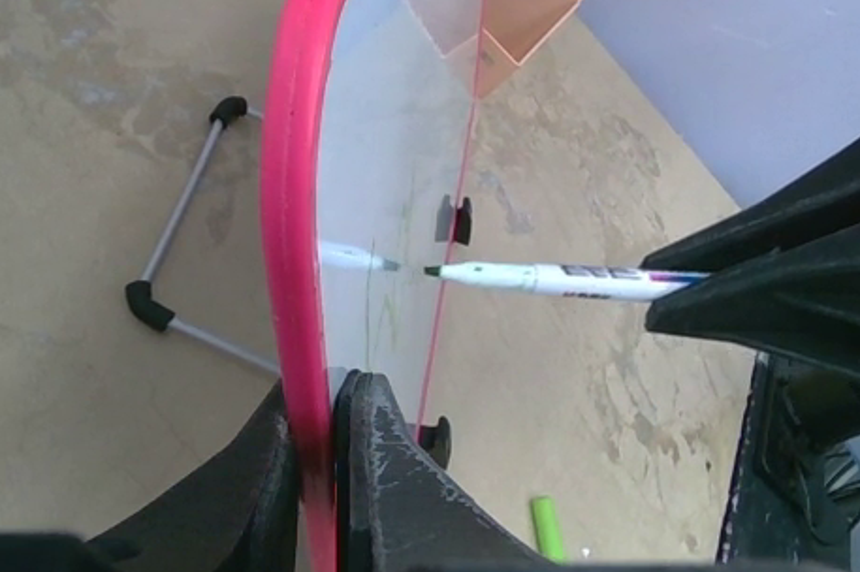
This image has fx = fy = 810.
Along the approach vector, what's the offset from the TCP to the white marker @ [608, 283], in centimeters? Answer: 8.2 cm
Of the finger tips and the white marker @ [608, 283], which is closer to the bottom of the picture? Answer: The finger tips
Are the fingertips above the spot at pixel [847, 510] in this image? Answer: Yes
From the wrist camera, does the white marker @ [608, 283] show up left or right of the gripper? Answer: Right
